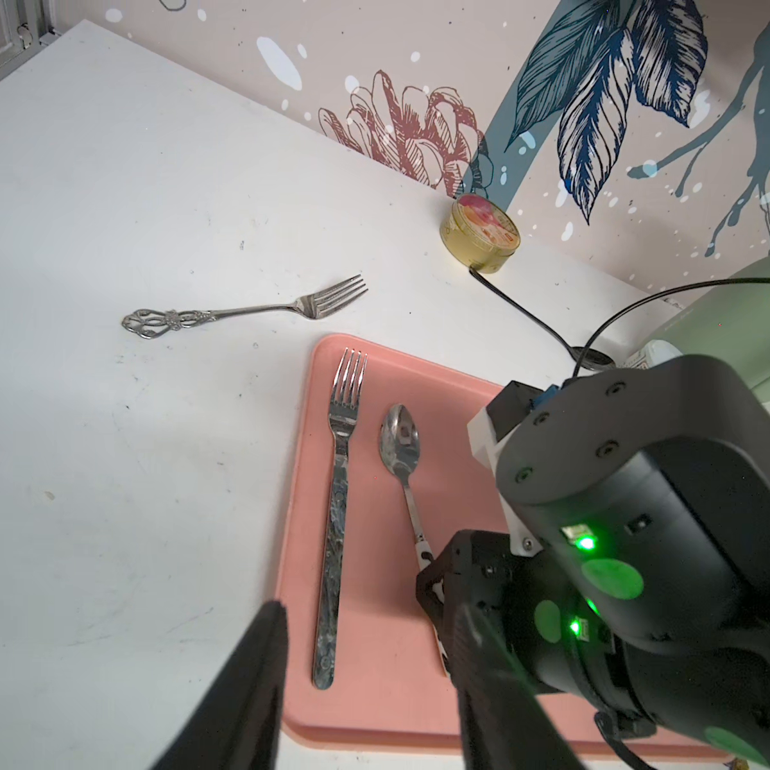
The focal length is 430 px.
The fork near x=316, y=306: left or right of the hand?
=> Relative to the end effector, the fork near x=316, y=306 falls on the left.
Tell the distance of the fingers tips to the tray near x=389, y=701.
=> The straight-line distance between the gripper tips and the tray near x=389, y=701 is 206 mm.
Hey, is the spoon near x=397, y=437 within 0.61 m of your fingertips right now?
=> yes
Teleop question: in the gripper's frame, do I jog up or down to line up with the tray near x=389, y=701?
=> In the gripper's frame, pointing straight at the tray near x=389, y=701 requires the gripper to move down.
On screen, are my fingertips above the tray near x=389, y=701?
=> Yes.
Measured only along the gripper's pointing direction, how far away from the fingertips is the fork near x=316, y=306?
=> Ignoring sideways offset, the fork near x=316, y=306 is ahead of the fingertips along the gripper's pointing direction by 325 mm.
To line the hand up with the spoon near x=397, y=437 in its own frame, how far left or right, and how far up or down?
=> To center the spoon near x=397, y=437 on the tool axis, the gripper moves 18 mm right and 107 mm down.
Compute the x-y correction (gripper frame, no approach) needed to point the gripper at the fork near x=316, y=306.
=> Aligning the claw with the fork near x=316, y=306 in gripper coordinates takes 55 mm left and 40 mm down.
